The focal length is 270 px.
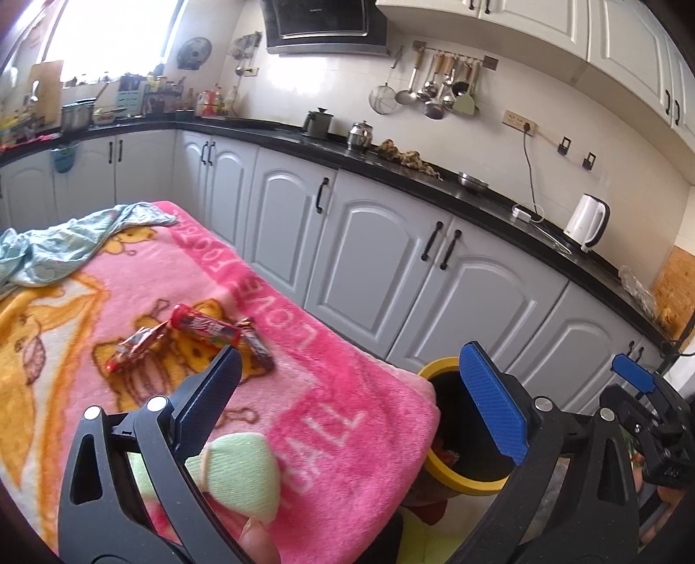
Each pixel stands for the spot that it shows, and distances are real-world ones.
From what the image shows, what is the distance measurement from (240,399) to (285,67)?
1.914 metres

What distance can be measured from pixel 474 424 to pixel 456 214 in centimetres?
53.8

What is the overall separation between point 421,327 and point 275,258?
659mm

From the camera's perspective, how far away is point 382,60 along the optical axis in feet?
3.516

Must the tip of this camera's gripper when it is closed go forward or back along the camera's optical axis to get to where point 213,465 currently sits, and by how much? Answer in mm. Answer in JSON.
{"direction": "forward", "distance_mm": 19}

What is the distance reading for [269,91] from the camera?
1474 millimetres

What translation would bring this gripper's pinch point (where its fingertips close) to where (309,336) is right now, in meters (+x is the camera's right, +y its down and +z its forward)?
(-0.052, 0.048, 0.227)

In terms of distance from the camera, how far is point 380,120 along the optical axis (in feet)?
4.000

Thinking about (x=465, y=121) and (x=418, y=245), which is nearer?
(x=418, y=245)

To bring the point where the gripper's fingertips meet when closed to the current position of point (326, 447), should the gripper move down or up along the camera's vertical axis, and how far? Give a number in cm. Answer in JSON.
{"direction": "down", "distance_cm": 13.7}

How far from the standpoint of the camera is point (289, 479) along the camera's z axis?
0.617ft

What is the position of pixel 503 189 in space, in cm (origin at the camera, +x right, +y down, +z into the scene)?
(71.4, -39.8, 103.3)

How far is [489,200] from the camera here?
38.79 inches

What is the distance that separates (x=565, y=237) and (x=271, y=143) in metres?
1.248

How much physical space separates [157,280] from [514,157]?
4.383 feet

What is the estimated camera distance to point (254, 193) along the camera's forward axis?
1.056 metres

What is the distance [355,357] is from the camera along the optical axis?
340mm

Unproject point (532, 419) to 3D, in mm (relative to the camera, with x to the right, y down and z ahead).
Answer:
(57, 44, 59)

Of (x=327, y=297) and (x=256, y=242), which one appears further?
(x=256, y=242)

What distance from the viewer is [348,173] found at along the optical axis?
810mm

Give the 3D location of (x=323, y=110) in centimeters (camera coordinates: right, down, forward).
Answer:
(-12.9, -89.7, 125.1)

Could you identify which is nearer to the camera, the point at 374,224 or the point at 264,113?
the point at 374,224

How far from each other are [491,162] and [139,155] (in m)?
1.897

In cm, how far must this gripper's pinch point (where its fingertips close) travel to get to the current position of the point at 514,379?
8.0

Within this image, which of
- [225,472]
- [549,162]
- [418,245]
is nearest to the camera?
[225,472]

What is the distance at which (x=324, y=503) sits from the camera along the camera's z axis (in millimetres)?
175

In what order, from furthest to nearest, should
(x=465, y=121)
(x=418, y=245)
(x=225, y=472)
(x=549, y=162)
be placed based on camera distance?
(x=465, y=121) → (x=549, y=162) → (x=418, y=245) → (x=225, y=472)
